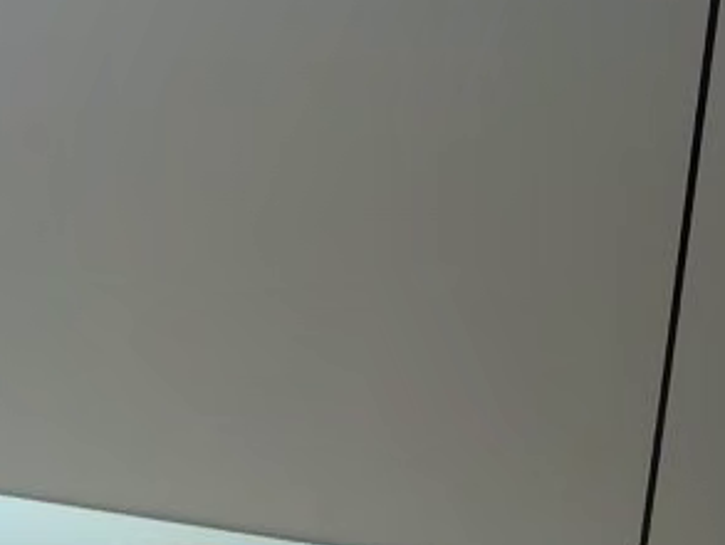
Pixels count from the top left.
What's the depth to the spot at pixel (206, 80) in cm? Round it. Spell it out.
fifty-four centimetres
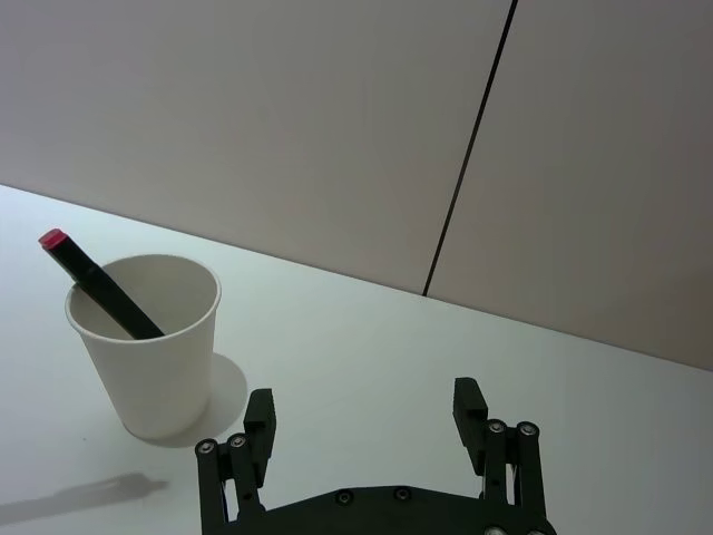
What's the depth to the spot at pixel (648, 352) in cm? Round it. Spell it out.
forty-seven centimetres
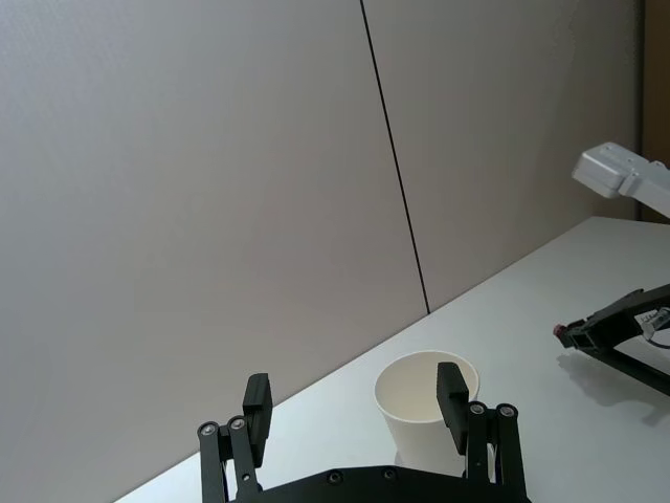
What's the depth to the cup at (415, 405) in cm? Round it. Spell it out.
thirty-nine centimetres
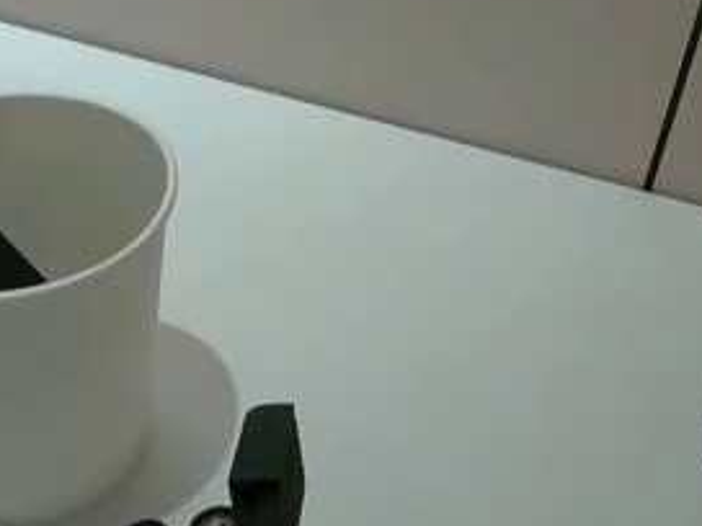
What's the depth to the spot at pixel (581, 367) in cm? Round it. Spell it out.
forty-one centimetres
